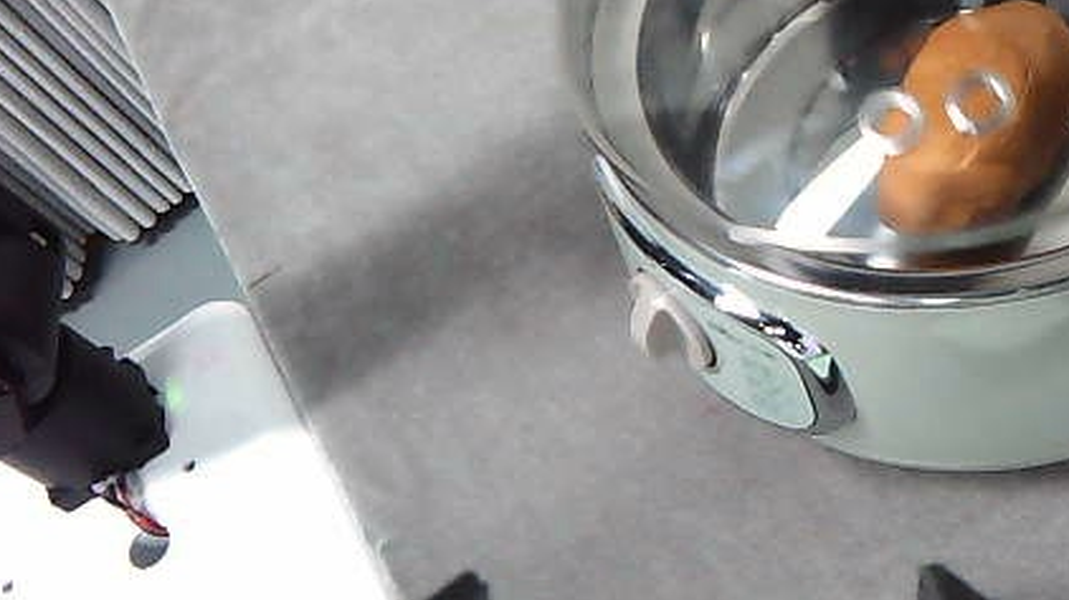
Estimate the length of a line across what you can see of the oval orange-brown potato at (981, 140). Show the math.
Actual size: about 8.1 cm
Edge pixels: (959, 228), (1016, 2)
Apparent size = sqrt((1016 - 959)^2 + (228 - 2)^2) = 233 px
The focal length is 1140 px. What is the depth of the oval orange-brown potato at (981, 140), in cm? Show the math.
Depth = focal length * actual size / apparent size = 1140 * 8.1 / 233 = 39.6 cm
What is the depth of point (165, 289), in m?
1.62
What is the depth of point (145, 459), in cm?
51.5
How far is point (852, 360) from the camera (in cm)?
33.6
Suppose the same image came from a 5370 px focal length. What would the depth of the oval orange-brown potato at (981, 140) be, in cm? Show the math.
Depth = focal length * actual size / apparent size = 5370 * 8.1 / 233 = 186.7 cm
